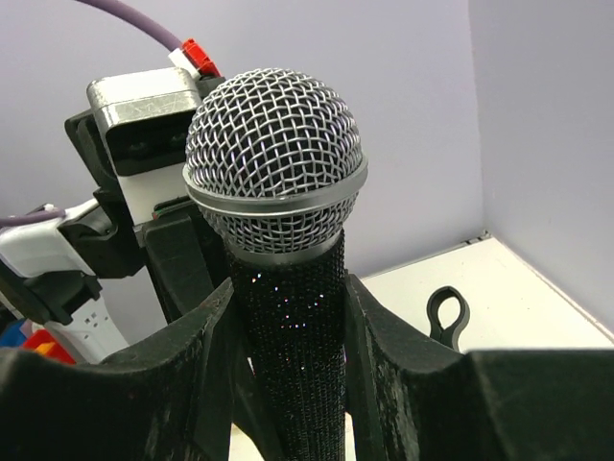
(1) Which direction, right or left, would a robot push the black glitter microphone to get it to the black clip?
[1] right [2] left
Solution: 1
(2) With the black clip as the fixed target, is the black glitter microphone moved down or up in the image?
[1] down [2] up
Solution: 1
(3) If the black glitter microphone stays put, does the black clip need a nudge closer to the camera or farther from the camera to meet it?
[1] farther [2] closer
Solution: 2
